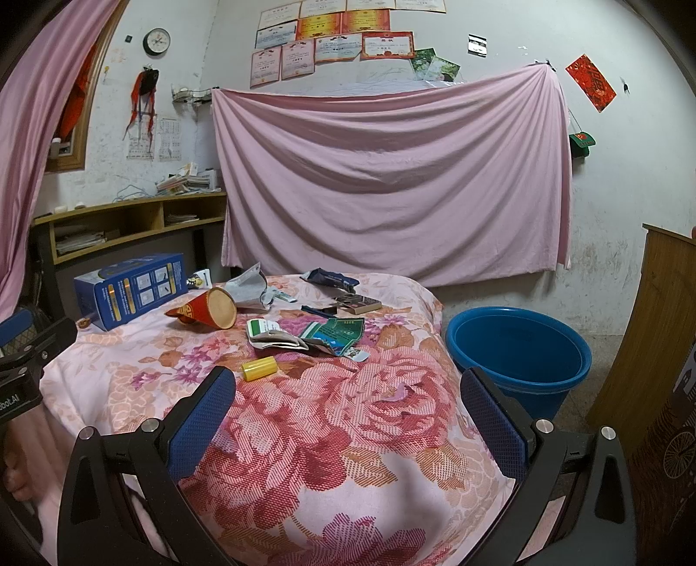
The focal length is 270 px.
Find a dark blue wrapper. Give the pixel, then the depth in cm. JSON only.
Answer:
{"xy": [331, 277], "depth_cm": 44.4}

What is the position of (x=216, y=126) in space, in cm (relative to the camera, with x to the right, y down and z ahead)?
(-69.4, -88.9, 112.8)

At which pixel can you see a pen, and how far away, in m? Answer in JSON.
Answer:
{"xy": [317, 311], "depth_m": 0.347}

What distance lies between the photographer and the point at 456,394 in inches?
8.72

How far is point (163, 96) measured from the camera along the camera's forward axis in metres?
0.94

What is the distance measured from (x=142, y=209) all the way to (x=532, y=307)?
1943mm

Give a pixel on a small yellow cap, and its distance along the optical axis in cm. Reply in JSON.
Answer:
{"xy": [260, 368], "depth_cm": 20.3}

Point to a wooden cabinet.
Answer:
(653, 331)

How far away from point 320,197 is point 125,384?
3.821 feet

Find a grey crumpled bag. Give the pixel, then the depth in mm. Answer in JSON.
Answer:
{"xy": [250, 290], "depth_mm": 354}

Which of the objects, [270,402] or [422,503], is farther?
[270,402]

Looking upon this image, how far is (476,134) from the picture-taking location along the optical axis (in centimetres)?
95.5

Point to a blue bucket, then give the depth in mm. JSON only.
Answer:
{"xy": [518, 353], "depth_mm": 452}

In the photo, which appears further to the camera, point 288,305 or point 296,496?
point 288,305

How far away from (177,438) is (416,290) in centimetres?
48.4

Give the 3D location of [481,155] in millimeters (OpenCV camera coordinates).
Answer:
(618, -611, 991)

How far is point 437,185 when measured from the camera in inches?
42.72

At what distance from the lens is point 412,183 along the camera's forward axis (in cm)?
111.4

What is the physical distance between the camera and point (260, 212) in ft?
4.05

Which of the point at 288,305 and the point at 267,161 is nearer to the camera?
the point at 288,305

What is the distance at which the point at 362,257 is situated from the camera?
1.22 metres

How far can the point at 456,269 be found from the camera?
114.9 cm

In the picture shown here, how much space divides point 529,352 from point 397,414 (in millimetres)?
424
